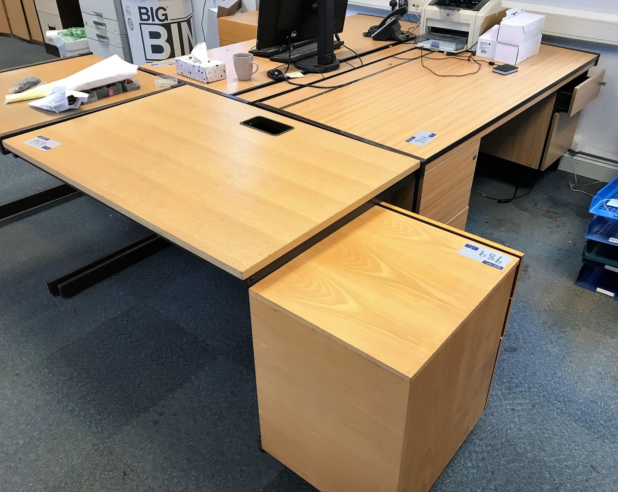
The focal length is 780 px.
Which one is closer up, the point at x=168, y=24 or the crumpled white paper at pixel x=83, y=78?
I'd say the crumpled white paper at pixel x=83, y=78.
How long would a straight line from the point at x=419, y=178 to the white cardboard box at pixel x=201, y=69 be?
About 1.15 metres apart.
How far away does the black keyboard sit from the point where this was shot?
Maybe 3.63 metres.
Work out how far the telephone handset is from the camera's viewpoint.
Close to 3.96 metres.
